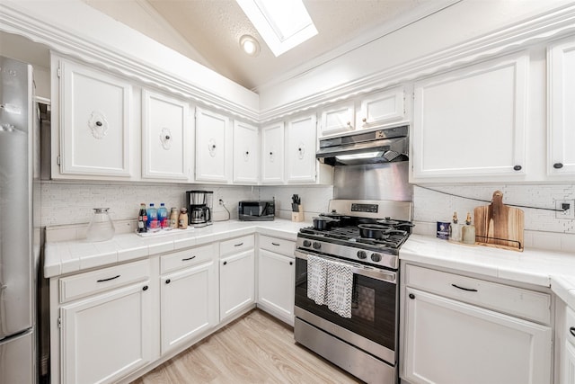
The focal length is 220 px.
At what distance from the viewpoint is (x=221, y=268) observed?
199 centimetres

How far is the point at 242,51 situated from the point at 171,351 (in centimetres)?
298

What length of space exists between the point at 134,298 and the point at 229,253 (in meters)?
0.78

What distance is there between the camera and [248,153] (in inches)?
106

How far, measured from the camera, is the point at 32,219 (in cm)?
104

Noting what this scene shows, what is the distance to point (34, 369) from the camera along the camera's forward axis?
1060 mm

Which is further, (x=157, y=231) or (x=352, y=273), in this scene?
(x=157, y=231)

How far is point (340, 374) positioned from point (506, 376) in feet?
3.16

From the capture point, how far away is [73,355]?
1233mm

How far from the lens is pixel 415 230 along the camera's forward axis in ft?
6.42

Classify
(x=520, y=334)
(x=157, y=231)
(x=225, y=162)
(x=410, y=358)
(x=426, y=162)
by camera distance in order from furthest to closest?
(x=225, y=162)
(x=157, y=231)
(x=426, y=162)
(x=410, y=358)
(x=520, y=334)

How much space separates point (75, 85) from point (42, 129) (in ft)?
1.44

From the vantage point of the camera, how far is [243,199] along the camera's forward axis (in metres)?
3.08

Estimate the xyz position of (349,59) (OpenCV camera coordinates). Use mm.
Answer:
(572, -1227, 2031)

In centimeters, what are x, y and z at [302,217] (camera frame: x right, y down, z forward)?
(18, 31, 271)

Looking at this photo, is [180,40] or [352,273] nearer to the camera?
[352,273]

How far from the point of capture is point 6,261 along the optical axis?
0.95 meters

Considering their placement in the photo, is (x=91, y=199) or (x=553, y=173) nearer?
(x=553, y=173)

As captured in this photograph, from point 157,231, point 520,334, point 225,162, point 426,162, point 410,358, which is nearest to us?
point 520,334

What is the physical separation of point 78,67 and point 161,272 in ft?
4.93

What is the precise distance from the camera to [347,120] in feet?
6.81

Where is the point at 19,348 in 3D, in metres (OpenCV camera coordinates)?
(-1.23, 0.72, 1.00)

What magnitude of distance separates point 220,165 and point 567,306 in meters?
2.52
